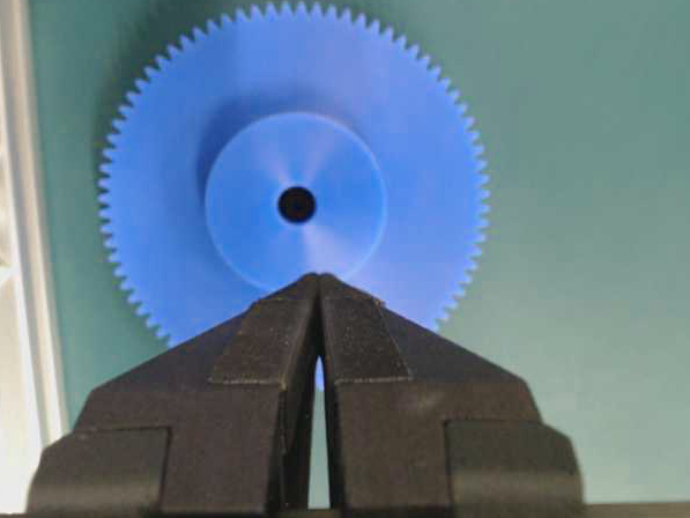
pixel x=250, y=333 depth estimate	11.9 cm
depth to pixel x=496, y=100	24.8 cm
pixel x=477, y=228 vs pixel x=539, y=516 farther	pixel x=477, y=228
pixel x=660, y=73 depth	25.0 cm
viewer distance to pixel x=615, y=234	25.6 cm
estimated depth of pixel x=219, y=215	22.3 cm
